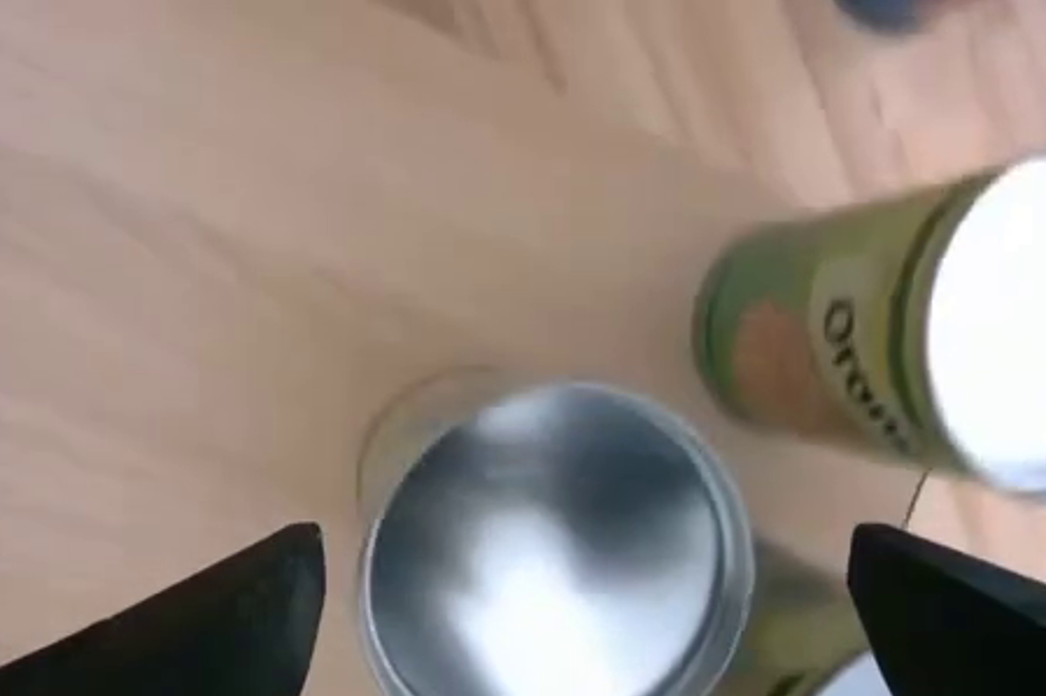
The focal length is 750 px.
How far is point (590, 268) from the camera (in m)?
0.22
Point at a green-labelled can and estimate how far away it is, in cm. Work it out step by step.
Location: (965, 336)
Opposite edges: (931, 187), (1012, 493)
Size in pixels = sqrt((1012 - 931)^2 + (493 - 187)^2) = 317 px
True size: about 6.3 cm
Depth = focal length * true size / size in pixels = 750 * 6.3 / 317 = 14.9 cm
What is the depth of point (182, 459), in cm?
20.4
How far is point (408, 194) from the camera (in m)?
0.21
